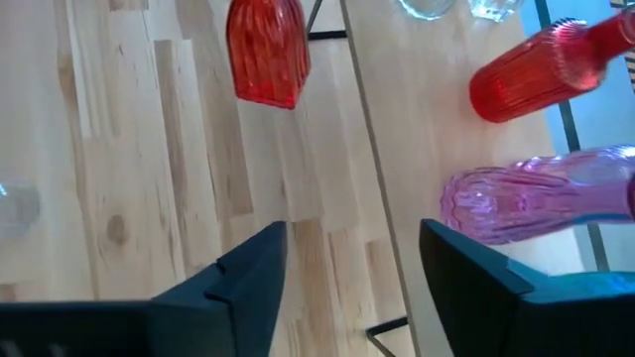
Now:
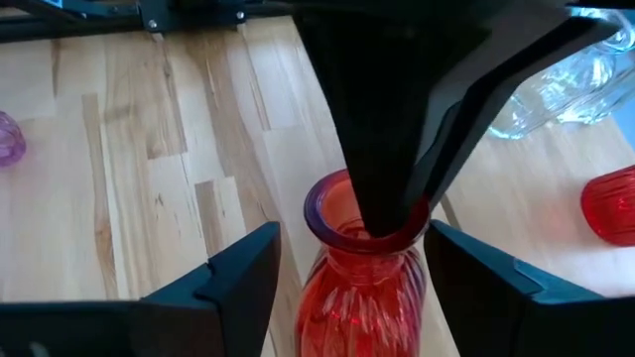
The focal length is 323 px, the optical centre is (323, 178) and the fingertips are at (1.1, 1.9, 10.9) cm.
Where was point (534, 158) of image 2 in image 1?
[441, 43]
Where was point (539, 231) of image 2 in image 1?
[428, 104]
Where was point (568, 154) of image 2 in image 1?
[472, 46]
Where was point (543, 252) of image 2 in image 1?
[427, 121]
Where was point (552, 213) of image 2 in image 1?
[443, 93]
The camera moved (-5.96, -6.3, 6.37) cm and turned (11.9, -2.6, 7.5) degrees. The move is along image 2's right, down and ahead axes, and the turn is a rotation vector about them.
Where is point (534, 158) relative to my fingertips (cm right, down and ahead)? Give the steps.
Match in image 1: (441, 43)
Lens distortion: small
Without the rotation = (441, 43) rotated by (-11.9, 2.6, -7.5) degrees = (436, 101)
Parallax in x = 436 − 534 = -98 px
Pixels from centre = 436 − 323 = 113 px
Depth = (focal length × move right − pixels from centre × move ahead) ÷ parallax = (323 × (-5.96) − 113 × 6.37) ÷ (-98) = (-1925.08 − 719.81) ÷ (-98) = -2644.89 ÷ (-98) = 27.0 cm
Right of the camera ≈ 17.8 cm
Down from the camera ≈ -1.7 cm
From the fingertips = (right, down, depth) − fingertips = (17.8, -1.7, 27.0) − (1.1, 1.9, 10.9) = (16.7, -3.6, 16.1) cm
Would the fingertips close on that exact spot? no
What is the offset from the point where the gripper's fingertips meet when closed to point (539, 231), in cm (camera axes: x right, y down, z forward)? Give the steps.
Match in image 1: (428, 104)
Lens distortion: small
Without the rotation = (428, 104) rotated by (-11.9, 2.6, -7.5) degrees = (435, 158)
Parallax in x = 435 − 539 = -104 px
Pixels from centre = 435 − 323 = 112 px
Depth = (focal length × move right − pixels from centre × move ahead) ÷ parallax = (323 × (-5.96) − 112 × 6.37) ÷ (-104) = (-1925.08 − 713.44) ÷ (-104) = -2638.52 ÷ (-104) = 25.4 cm
Right of the camera ≈ 17.2 cm
Down from the camera ≈ 4.3 cm
From the fingertips = (right, down, depth) − fingertips = (17.2, 4.3, 25.4) − (1.1, 1.9, 10.9) = (16.1, 2.4, 14.5) cm
Would the fingertips close on that exact spot? no
